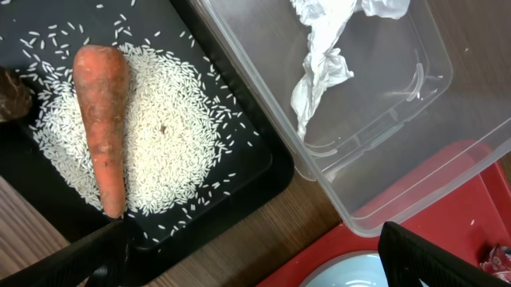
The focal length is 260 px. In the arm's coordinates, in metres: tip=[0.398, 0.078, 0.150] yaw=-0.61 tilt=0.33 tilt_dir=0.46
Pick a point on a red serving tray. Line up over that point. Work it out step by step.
Red serving tray: pixel (477, 203)
Going straight down, the gripper lands at: (228, 151)
Error right in the picture ≈ 0.294 m
Error up in the picture ≈ -0.070 m
Picture right, in the arm's axes = (cos(yaw), sin(yaw)) = (cos(-0.61), sin(-0.61)) = (0.820, -0.573)
Picture up, in the arm's axes = (-sin(yaw), cos(yaw)) = (0.573, 0.820)
Move = error right × picture right + error up × picture up = 0.294 × (0.820, -0.573) + (-0.070) × (0.573, 0.820) = (0.201, -0.226) m
New position = tip + move = (0.398, 0.078) + (0.201, -0.226) = (0.599, -0.148) m
Length of the move = √(0.201² + (-0.226)²) = 0.302 m
Lined up to begin with (within 0.02 m)? 0.302 ≥ 0.02, so no
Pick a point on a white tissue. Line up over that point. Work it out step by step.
White tissue: pixel (325, 14)
Going straight down, the gripper lands at: (228, 151)
Error right in the picture ≈ 0.074 m
Error up in the picture ≈ 0.115 m
Picture right, in the arm's axes = (cos(yaw), sin(yaw)) = (cos(-0.61), sin(-0.61)) = (0.820, -0.573)
Picture up, in the arm's axes = (-sin(yaw), cos(yaw)) = (0.573, 0.820)
Move = error right × picture right + error up × picture up = 0.074 × (0.820, -0.573) + 0.115 × (0.573, 0.820) = (0.127, 0.052) m
New position = tip + move = (0.398, 0.078) + (0.127, 0.052) = (0.525, 0.130) m
Length of the move = √(0.127² + 0.052²) = 0.137 m
Lined up to begin with (within 0.02 m)? 0.137 ≥ 0.02, so no
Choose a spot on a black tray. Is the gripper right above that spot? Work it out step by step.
Black tray: pixel (27, 170)
Going straight down, the gripper lands at: (228, 151)
Error right in the picture ≈ -0.169 m
Error up in the picture ≈ -0.011 m
Picture right, in the arm's axes = (cos(yaw), sin(yaw)) = (cos(-0.61), sin(-0.61)) = (0.820, -0.573)
Picture up, in the arm's axes = (-sin(yaw), cos(yaw)) = (0.573, 0.820)
Move = error right × picture right + error up × picture up = -0.169 × (0.820, -0.573) + (-0.011) × (0.573, 0.820) = (-0.145, 0.088) m
New position = tip + move = (0.398, 0.078) + (-0.145, 0.088) = (0.253, 0.166) m
Length of the move = √((-0.145)² + 0.088²) = 0.170 m
Lined up (within 0.02 m)? 0.170 ≥ 0.02, so no
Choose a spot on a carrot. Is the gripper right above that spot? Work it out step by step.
Carrot: pixel (100, 66)
Going straight down, the gripper lands at: (228, 151)
Error right in the picture ≈ -0.094 m
Error up in the picture ≈ 0.072 m
Picture right, in the arm's axes = (cos(yaw), sin(yaw)) = (cos(-0.61), sin(-0.61)) = (0.820, -0.573)
Picture up, in the arm's axes = (-sin(yaw), cos(yaw)) = (0.573, 0.820)
Move = error right × picture right + error up × picture up = -0.094 × (0.820, -0.573) + 0.072 × (0.573, 0.820) = (-0.036, 0.113) m
New position = tip + move = (0.398, 0.078) + (-0.036, 0.113) = (0.362, 0.191) m
Length of the move = √((-0.036)² + 0.113²) = 0.119 m
Lined up (within 0.02 m)? 0.119 ≥ 0.02, so no
